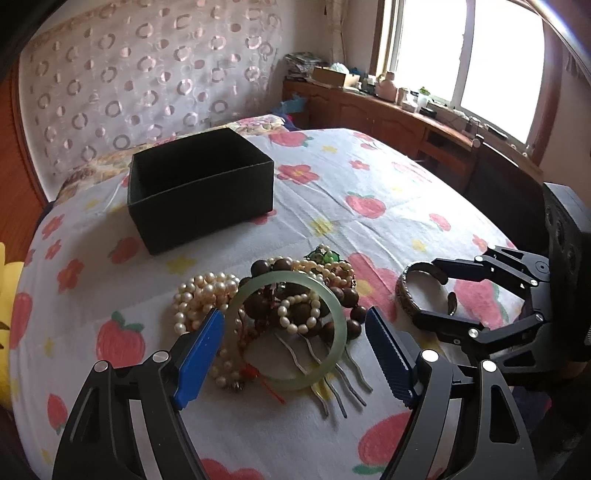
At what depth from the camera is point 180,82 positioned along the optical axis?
130.3 centimetres

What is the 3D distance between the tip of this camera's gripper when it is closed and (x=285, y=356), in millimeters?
32

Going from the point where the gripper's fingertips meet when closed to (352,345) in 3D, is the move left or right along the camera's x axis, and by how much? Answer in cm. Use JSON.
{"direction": "right", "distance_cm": 3.9}

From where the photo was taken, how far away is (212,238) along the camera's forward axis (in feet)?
0.641

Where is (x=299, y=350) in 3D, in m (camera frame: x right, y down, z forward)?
(0.003, 0.063, 0.136)

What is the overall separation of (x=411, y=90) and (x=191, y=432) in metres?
1.959

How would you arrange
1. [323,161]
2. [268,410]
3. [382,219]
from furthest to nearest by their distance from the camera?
1. [323,161]
2. [382,219]
3. [268,410]

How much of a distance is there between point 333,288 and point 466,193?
806mm

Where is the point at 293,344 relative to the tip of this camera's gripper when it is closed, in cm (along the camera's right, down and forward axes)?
(-0.1, 2.5, 0.8)

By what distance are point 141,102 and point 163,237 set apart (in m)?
1.953

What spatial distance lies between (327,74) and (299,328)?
6.389 ft

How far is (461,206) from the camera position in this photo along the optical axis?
286 millimetres

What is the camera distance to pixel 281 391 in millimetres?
116

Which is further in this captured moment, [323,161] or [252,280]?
[323,161]

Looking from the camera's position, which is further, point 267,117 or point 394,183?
point 267,117

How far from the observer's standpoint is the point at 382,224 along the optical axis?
22.9cm

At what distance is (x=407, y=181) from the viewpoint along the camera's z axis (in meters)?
0.311

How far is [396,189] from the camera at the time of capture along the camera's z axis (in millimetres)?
287

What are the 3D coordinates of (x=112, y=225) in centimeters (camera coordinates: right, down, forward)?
(-21.1, -3.0, 19.8)

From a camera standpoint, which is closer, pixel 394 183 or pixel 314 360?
pixel 314 360

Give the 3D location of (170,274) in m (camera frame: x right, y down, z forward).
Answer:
(-0.101, 0.019, 0.165)

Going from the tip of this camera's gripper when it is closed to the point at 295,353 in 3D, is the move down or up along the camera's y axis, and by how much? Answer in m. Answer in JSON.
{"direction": "down", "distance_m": 0.030}

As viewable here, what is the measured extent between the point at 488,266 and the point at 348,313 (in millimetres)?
137

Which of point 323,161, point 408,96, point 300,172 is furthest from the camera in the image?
point 408,96

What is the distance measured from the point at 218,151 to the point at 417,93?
1701mm

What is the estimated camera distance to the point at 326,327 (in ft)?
0.441

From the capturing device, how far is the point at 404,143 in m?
1.164
